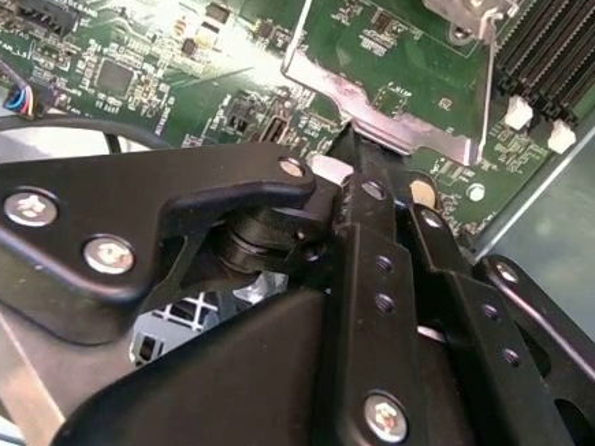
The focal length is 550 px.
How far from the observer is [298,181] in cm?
11.2

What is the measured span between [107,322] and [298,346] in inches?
1.01

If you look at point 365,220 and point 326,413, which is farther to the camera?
point 365,220

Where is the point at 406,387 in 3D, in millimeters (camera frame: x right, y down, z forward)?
(14, 21, 70)

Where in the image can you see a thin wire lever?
[490, 86]

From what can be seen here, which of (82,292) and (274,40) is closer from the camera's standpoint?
(82,292)

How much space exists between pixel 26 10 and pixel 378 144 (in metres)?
0.118

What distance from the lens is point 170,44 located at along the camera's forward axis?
187 millimetres

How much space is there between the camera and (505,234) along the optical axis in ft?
0.737

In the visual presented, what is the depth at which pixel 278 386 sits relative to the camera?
7.0cm

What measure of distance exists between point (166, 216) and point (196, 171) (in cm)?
1.4

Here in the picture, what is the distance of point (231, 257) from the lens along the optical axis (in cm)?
11.4

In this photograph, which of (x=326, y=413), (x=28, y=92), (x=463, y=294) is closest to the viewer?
(x=326, y=413)

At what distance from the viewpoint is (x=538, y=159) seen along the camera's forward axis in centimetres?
21.3

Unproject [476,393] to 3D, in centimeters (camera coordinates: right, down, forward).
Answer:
(2.6, 2.5, 7.9)

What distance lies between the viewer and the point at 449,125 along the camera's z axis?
204 millimetres

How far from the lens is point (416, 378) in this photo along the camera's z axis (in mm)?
72

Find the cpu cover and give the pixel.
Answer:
(390,118)

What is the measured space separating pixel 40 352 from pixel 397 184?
92 mm
